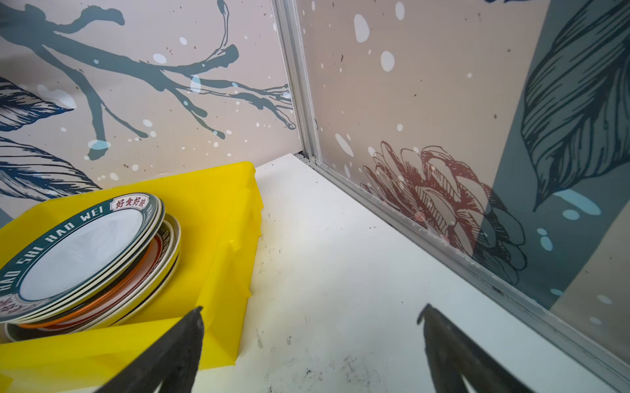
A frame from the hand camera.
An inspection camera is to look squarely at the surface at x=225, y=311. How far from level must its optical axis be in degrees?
Roughly 11 deg.
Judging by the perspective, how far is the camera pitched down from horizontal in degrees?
Roughly 35 deg.
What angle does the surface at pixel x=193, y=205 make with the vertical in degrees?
Roughly 5 deg.
